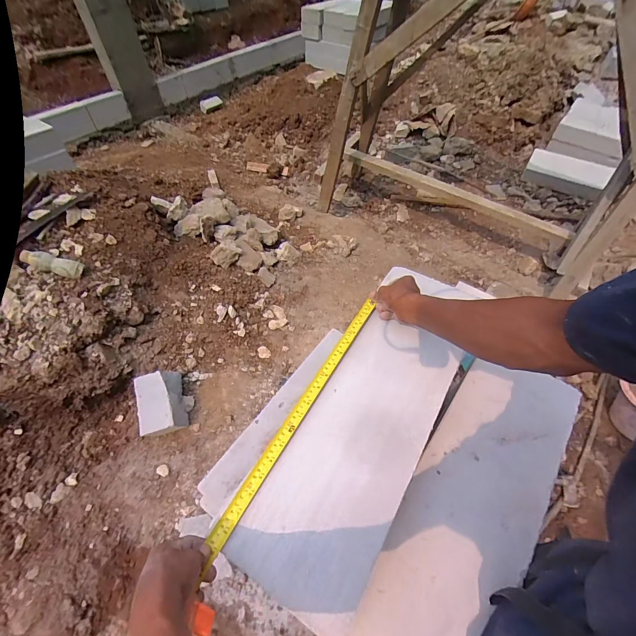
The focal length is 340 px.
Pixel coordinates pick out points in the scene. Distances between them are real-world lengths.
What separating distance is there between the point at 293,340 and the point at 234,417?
0.360 m

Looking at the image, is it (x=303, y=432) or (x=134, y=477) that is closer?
(x=303, y=432)

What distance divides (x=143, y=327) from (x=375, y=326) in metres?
0.919

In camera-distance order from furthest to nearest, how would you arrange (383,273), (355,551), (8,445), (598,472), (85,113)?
(85,113) > (383,273) > (598,472) > (8,445) > (355,551)

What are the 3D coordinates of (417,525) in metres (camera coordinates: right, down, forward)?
(0.154, 0.323, 0.523)

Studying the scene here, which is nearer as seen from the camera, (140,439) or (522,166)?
(140,439)

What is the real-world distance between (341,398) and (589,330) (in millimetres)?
343

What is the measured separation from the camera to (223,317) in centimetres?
126.6

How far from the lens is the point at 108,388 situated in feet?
3.600

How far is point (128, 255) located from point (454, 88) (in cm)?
214.3

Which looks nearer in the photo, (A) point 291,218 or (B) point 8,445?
(B) point 8,445

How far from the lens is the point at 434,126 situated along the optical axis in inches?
83.07

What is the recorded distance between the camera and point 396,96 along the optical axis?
7.026 ft

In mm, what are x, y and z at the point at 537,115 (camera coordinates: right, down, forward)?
(1292, -1190, 1979)

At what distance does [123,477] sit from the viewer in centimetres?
103.0

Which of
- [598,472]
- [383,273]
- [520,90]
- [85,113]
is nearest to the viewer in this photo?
[598,472]

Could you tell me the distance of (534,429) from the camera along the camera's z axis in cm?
60.5

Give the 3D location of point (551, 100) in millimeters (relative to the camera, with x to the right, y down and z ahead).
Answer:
(1391, -1297, 2007)

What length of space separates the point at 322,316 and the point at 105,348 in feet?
2.587

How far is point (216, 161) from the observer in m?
2.311

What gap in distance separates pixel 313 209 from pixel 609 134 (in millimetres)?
1835

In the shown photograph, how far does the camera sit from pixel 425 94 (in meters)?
2.145

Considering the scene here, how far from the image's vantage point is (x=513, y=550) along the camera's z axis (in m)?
0.501
